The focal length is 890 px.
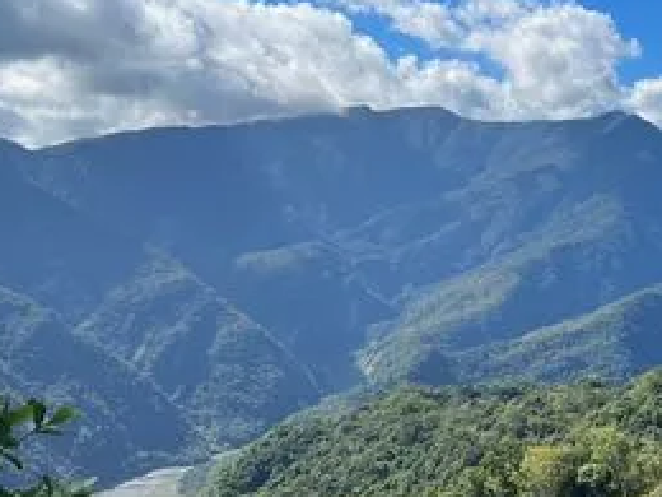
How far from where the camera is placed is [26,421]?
479cm

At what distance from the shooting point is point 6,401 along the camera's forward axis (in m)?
4.74

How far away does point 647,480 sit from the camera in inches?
1875

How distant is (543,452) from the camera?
59.4 metres

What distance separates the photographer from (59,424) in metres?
4.91

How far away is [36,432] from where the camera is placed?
505cm

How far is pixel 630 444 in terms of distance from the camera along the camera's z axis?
58.7 m

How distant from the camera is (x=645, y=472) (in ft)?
160

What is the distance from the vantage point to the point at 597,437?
67.4 meters
